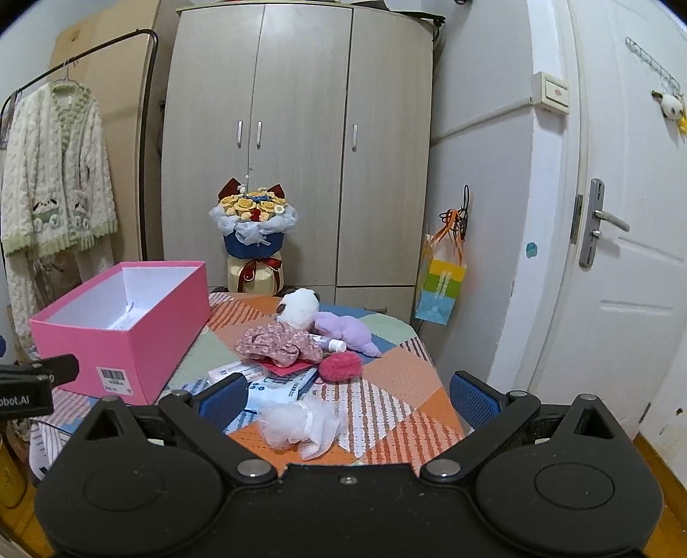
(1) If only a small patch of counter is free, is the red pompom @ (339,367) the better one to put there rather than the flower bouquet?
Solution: yes
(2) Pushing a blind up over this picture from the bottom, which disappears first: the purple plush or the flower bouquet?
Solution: the purple plush
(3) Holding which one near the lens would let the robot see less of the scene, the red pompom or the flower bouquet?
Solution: the flower bouquet
